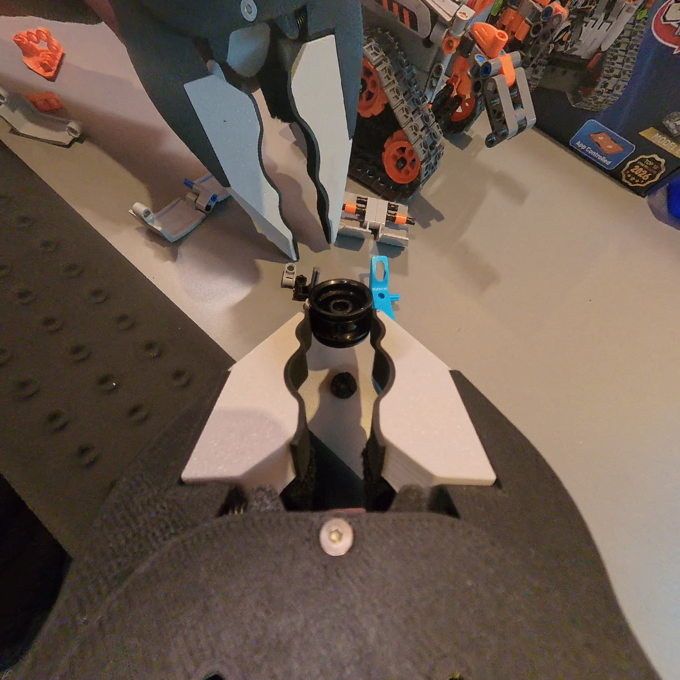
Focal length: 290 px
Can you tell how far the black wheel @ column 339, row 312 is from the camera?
14.0 centimeters
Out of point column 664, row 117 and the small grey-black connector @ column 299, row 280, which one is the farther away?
point column 664, row 117
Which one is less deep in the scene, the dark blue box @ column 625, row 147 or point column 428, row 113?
point column 428, row 113
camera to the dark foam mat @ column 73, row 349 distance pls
13.9 centimeters
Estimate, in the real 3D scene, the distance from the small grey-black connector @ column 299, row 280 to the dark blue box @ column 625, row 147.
35.3 centimeters
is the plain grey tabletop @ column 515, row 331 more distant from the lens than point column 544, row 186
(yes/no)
no
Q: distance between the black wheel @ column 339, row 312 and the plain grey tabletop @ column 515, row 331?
14.8 centimeters
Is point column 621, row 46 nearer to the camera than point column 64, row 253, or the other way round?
point column 64, row 253
